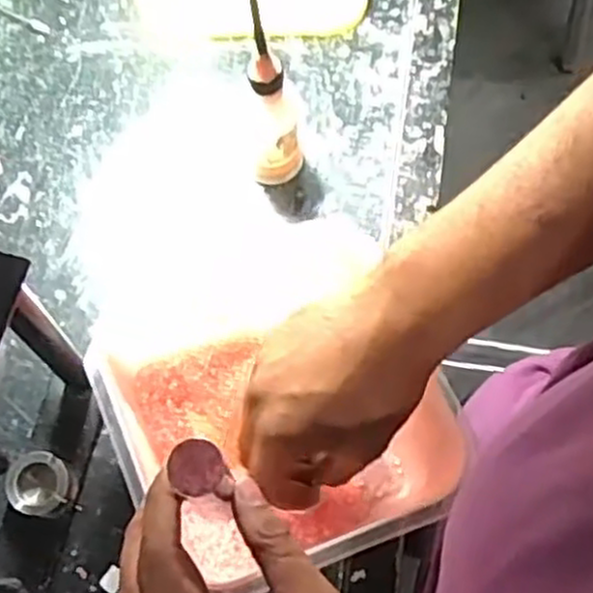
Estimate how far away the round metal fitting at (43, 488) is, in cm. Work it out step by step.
Endpoints: (4, 484), (74, 484)
Physical size ≈ 4.3 cm
Size in the image = 74 - 4 = 70 px
Focal length ≈ 770 px
Depth = focal length · physical size / size in the image = 770 · 4.3 / 70 = 47.3 cm
